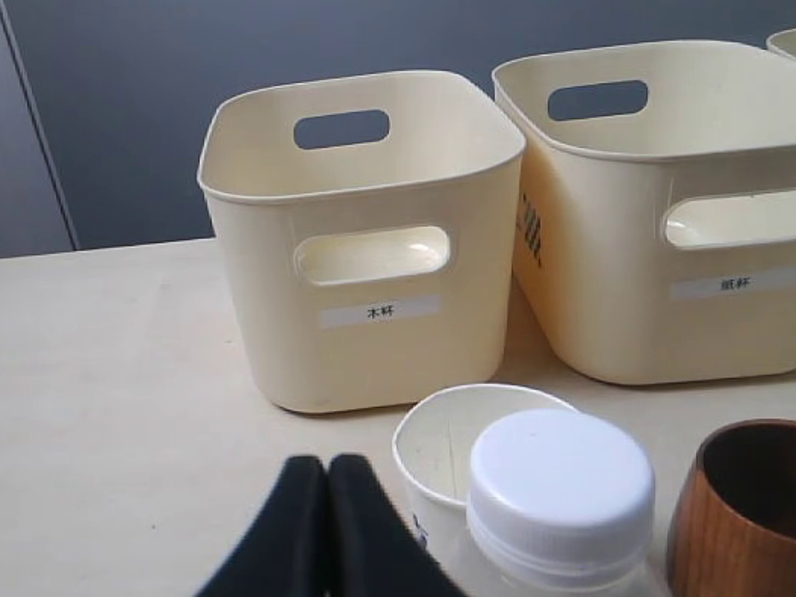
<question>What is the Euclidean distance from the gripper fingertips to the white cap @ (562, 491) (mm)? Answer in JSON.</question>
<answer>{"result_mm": 125}</answer>
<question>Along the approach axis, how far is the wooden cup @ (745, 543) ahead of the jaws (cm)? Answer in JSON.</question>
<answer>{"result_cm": 11.8}</answer>
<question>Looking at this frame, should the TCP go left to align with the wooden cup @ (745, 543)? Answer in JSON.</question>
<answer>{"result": false}</answer>
